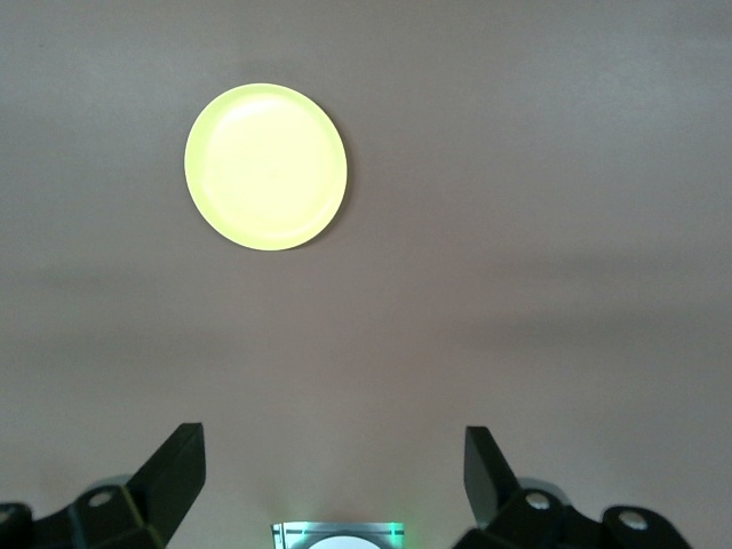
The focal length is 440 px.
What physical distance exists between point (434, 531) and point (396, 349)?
295 millimetres

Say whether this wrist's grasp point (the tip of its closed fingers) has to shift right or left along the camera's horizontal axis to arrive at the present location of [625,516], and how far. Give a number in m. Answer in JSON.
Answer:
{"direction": "right", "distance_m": 0.068}

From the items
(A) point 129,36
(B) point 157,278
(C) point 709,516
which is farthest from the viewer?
(C) point 709,516

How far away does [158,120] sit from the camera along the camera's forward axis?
50.7cm

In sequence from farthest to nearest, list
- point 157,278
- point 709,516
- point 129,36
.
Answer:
point 709,516 > point 157,278 > point 129,36

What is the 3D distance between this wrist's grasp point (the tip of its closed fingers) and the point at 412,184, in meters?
0.40

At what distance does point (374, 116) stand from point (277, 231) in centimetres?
17.6

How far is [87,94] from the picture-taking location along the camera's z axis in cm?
50.2

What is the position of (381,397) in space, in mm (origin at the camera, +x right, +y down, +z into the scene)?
(17, 162, 591)

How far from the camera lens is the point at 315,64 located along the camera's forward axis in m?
0.49

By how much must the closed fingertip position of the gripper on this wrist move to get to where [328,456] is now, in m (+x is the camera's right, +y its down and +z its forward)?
(-0.045, 0.193, 0.453)

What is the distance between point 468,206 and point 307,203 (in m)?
0.19

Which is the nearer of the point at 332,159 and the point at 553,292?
the point at 332,159

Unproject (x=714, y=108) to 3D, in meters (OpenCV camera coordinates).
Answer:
(0.385, -0.187, 0.489)

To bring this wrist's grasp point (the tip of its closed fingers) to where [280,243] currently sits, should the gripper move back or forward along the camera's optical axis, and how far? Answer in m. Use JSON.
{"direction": "forward", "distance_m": 0.370}

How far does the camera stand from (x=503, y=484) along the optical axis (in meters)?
0.11

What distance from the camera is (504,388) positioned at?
0.58m

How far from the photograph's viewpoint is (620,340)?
562 millimetres

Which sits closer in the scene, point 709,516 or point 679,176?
point 679,176

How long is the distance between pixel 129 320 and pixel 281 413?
0.766ft

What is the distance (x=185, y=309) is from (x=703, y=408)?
2.279ft

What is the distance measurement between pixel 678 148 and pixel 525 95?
0.616 feet

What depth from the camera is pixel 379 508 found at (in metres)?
0.64

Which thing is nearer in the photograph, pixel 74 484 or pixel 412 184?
pixel 412 184

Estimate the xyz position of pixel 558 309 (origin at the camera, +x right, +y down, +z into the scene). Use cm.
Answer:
(23.8, 4.2, 55.4)

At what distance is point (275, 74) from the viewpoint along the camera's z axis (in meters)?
0.49

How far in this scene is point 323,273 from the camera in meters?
0.55
